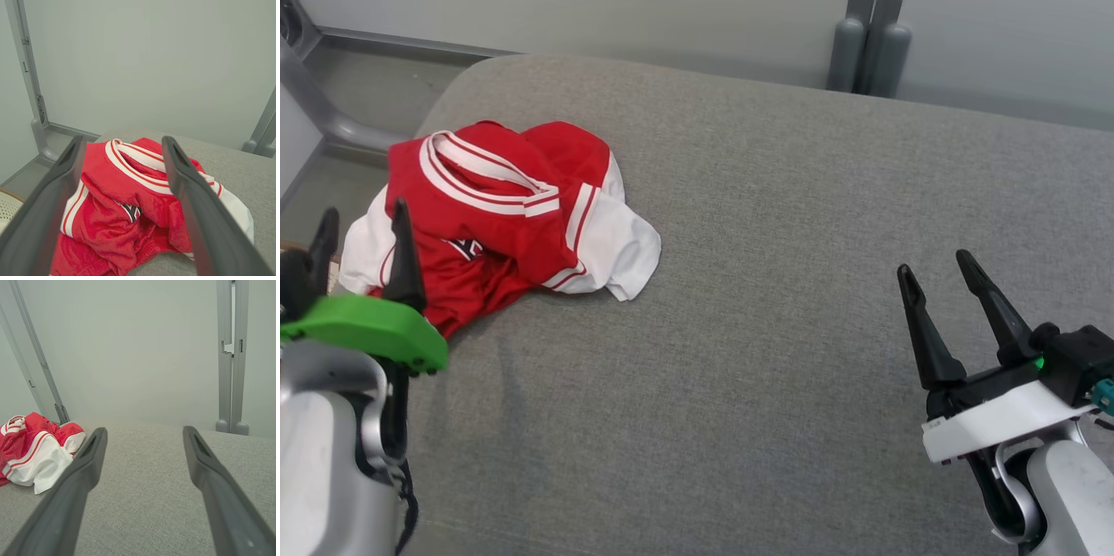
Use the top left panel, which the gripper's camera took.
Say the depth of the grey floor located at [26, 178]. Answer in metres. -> 0.747 metres, roughly.
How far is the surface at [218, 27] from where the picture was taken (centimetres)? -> I'd estimate 57.1 centimetres.
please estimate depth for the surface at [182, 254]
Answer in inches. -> It's 9.7 inches away.
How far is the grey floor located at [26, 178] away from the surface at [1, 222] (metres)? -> Approximately 0.196 metres.
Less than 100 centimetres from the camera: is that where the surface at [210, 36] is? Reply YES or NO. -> YES
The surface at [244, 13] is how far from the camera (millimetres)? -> The surface at [244, 13] sits about 536 millimetres away.
